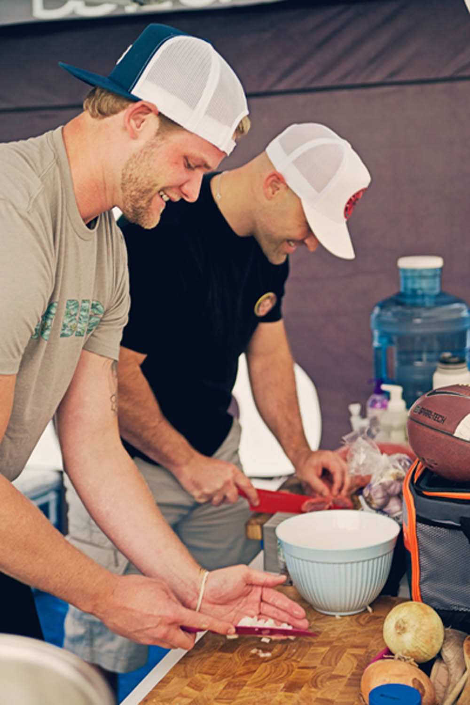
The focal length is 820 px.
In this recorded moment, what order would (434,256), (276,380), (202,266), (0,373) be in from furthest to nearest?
1. (434,256)
2. (276,380)
3. (202,266)
4. (0,373)

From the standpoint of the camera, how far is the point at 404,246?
3.24m

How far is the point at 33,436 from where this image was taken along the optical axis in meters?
1.46

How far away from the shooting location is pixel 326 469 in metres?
1.98

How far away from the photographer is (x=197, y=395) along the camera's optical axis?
2.11 meters

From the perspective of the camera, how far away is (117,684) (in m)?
2.36

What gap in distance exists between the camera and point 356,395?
336 centimetres

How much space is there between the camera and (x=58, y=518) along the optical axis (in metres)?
3.51

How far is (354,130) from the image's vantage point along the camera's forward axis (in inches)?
125

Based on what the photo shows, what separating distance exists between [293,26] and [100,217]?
6.48ft

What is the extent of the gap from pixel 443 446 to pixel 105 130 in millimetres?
735

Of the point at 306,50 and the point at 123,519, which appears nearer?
the point at 123,519

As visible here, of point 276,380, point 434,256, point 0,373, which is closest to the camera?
point 0,373

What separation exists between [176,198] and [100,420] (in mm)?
442

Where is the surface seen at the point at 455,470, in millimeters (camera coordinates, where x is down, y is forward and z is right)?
(183, 1261, 341)

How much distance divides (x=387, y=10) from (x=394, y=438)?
167cm

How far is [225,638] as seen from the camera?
1312mm

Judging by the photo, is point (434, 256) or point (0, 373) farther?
point (434, 256)

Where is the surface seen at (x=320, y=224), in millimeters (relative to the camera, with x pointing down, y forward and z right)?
(-309, 1975, 207)

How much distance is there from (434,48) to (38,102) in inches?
62.2

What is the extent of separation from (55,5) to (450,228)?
174cm

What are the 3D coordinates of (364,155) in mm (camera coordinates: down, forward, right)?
(-774, 3201, 510)

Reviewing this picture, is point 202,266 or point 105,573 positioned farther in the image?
point 202,266
